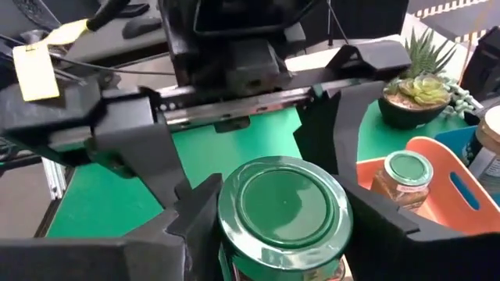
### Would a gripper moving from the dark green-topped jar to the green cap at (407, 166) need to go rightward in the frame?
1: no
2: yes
2

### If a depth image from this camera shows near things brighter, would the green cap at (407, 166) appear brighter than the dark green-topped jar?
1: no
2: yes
1

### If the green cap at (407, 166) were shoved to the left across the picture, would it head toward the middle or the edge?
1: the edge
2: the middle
2

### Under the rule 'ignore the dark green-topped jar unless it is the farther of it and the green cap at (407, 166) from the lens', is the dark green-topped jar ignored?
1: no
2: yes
2

